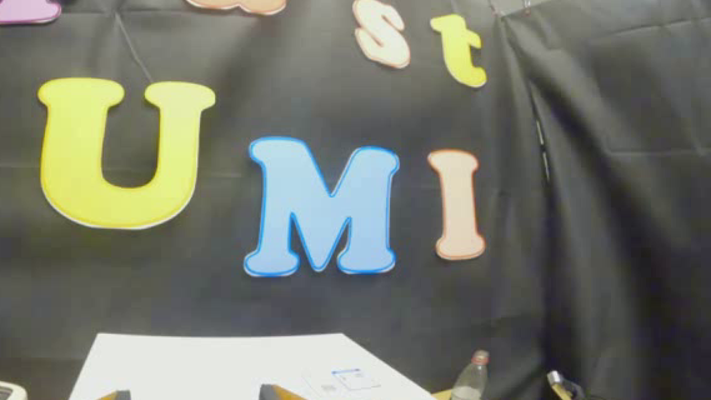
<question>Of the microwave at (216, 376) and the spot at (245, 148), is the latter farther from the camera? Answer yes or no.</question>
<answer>yes</answer>
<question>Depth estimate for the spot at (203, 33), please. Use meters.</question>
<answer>0.772 meters</answer>
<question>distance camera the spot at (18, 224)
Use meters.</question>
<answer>0.506 meters</answer>
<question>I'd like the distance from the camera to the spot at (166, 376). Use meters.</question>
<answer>0.400 meters</answer>
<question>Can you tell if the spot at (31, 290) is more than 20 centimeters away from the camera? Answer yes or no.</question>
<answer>yes</answer>
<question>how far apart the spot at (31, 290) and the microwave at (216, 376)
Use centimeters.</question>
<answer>40.4 centimeters</answer>
